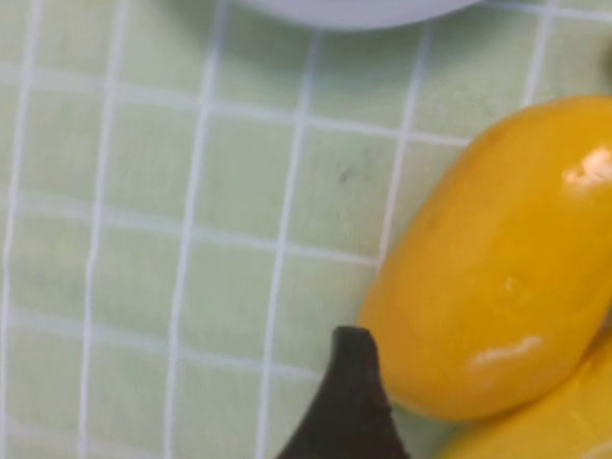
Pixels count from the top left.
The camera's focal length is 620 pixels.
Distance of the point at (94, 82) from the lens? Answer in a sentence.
Judging by eye, the point at (94, 82) is 26.0 cm from the camera.
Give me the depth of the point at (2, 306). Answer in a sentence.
The point at (2, 306) sits 27.7 cm from the camera.
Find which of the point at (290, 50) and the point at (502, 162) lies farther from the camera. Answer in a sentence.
Given the point at (290, 50) and the point at (502, 162), the farther one from the lens is the point at (290, 50).
